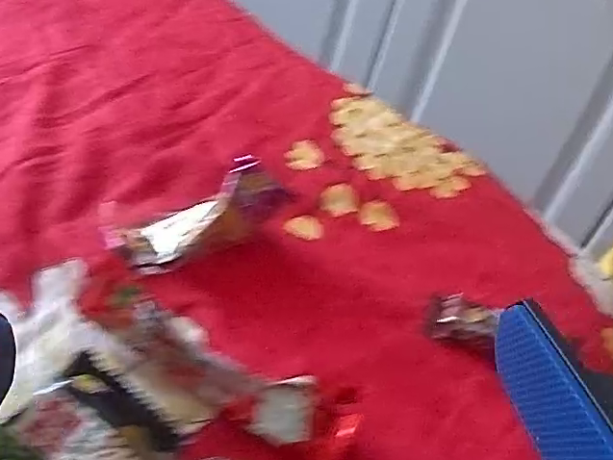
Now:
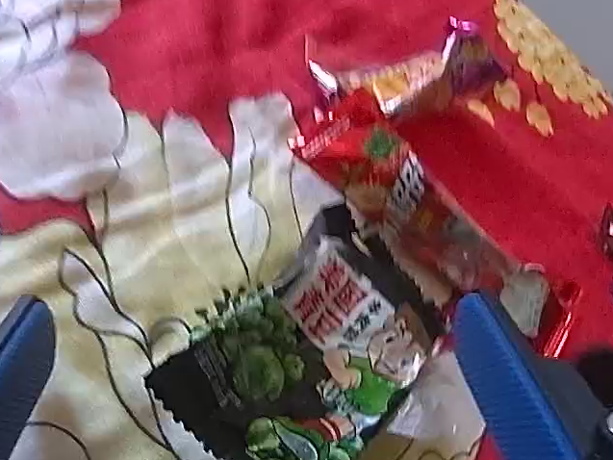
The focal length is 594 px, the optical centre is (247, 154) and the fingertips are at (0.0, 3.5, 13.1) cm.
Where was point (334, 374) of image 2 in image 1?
out of view
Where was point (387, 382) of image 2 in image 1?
out of view
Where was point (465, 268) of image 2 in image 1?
[224, 388]
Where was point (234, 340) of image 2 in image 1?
out of view
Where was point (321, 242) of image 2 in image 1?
[55, 382]
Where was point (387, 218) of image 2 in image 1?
[154, 352]
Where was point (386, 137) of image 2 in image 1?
[130, 288]
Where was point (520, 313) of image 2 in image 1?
[281, 421]
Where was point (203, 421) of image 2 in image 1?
out of view
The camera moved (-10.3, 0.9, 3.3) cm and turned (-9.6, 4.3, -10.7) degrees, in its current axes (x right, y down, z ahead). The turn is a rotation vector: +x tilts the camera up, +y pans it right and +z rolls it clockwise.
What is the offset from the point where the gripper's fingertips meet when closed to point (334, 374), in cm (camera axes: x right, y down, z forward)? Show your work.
Same point in image 1: out of view, so can't triangulate
Estimated depth ~ 12.8 cm
Right of the camera ~ 2.0 cm
Down from the camera ~ 5.0 cm
From the fingertips = (right, down, depth) - fingertips = (2.0, 5.0, 12.8) - (0.0, 3.5, 13.1) = (2.0, 1.5, -0.3) cm
Between the fingers? maybe
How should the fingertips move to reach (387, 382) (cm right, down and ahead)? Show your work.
Same point in image 1: out of view, so can't triangulate
Estimated depth ~ 13.0 cm
Right of the camera ~ 3.3 cm
Down from the camera ~ 5.4 cm
From the fingertips = (right, down, depth) - fingertips = (3.3, 5.4, 13.0) - (0.0, 3.5, 13.1) = (3.3, 1.9, -0.1) cm
Between the fingers? maybe
